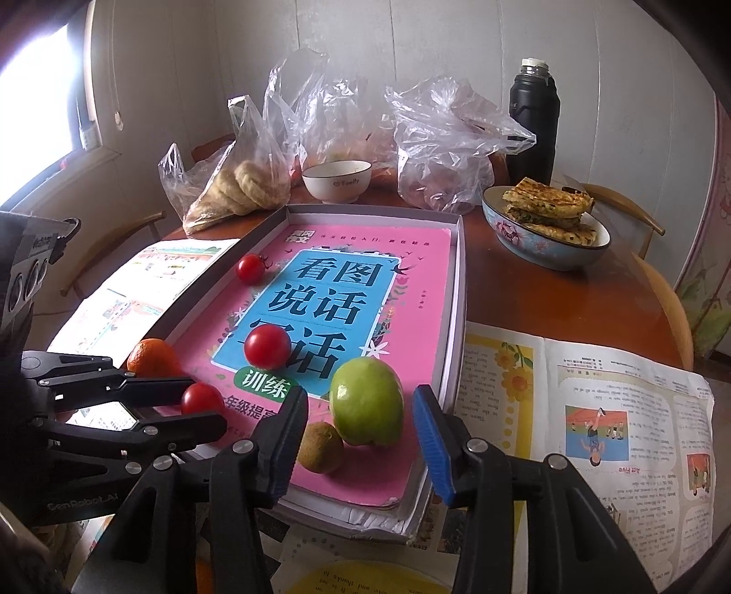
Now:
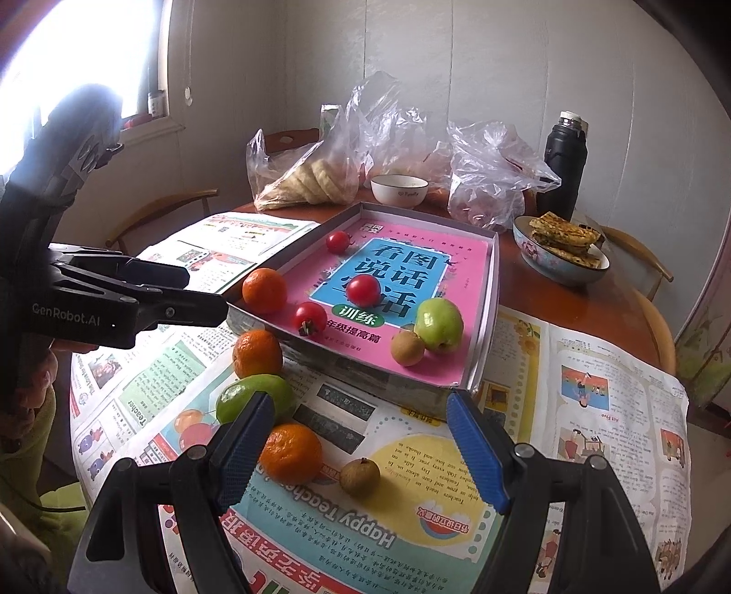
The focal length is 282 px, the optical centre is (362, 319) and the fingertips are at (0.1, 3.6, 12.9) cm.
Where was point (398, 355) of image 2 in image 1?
[306, 464]
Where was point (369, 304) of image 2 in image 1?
[278, 364]
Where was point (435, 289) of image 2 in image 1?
[375, 319]
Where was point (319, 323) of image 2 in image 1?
[212, 409]
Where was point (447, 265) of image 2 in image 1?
[396, 274]
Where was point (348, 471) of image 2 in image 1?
out of view
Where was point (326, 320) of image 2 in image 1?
[222, 400]
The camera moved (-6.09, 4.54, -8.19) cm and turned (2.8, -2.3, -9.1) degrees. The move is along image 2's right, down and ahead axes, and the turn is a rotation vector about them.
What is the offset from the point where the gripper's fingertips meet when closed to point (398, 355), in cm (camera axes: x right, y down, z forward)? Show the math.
Match in image 1: (306, 464)
Lens distortion: too large to triangulate
Estimated depth: about 20.2 cm
Right of the camera = (x - centre x) * depth / focal length = (398 - 362) * 20.2 / 282 = 2.6 cm
Down from the camera = (y - centre y) * depth / focal length = (355 - 319) * 20.2 / 282 = 2.6 cm
Offset = (right, down, depth) - fingertips = (2.6, 2.6, 20.2) - (0.1, 3.6, 12.9) = (2.5, -1.0, 7.3) cm
Between the fingers? no
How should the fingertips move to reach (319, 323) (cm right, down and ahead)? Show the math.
Match in image 1: (212, 409)
Lens distortion: too large to triangulate
Estimated depth: about 22.2 cm
Right of the camera = (x - centre x) * depth / focal length = (319 - 362) * 22.2 / 282 = -3.4 cm
Down from the camera = (y - centre y) * depth / focal length = (323 - 319) * 22.2 / 282 = 0.3 cm
Offset = (right, down, depth) - fingertips = (-3.4, 0.3, 22.2) - (0.1, 3.6, 12.9) = (-3.5, -3.3, 9.3) cm
Between the fingers? no
